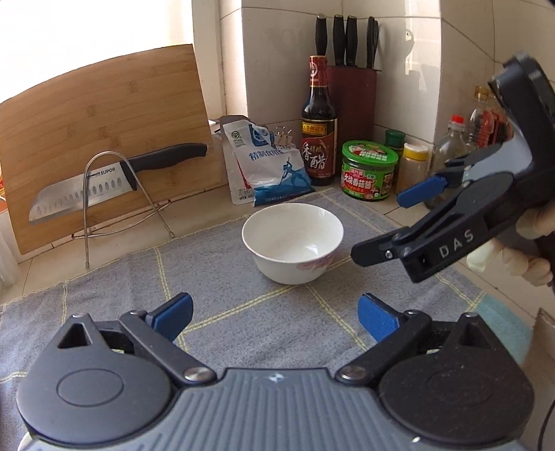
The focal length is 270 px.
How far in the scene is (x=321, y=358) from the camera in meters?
0.211

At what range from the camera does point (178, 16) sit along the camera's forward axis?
0.421m

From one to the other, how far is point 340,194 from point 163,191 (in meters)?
0.294

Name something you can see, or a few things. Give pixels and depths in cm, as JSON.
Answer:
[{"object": "white bowl", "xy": [292, 241], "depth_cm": 33.0}, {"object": "grey checked towel", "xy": [112, 282], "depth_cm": 29.0}]

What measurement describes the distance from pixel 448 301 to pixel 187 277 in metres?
0.310

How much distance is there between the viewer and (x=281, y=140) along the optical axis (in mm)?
459

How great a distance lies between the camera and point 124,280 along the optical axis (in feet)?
0.962

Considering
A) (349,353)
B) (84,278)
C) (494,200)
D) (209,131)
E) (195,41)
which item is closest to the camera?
(494,200)

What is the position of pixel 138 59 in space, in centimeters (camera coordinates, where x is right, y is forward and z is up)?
(-21.6, 31.2, 26.0)

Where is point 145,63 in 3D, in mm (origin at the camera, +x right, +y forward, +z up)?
(-204, 319, 254)

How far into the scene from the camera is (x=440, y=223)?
12.3 centimetres

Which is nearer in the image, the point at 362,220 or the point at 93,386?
the point at 93,386

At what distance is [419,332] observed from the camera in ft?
0.255

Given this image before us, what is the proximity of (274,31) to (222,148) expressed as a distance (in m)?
0.258

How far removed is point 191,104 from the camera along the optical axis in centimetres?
36.6

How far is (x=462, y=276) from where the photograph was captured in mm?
276

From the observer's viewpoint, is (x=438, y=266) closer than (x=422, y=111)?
Yes

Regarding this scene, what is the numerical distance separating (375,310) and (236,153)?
374 mm
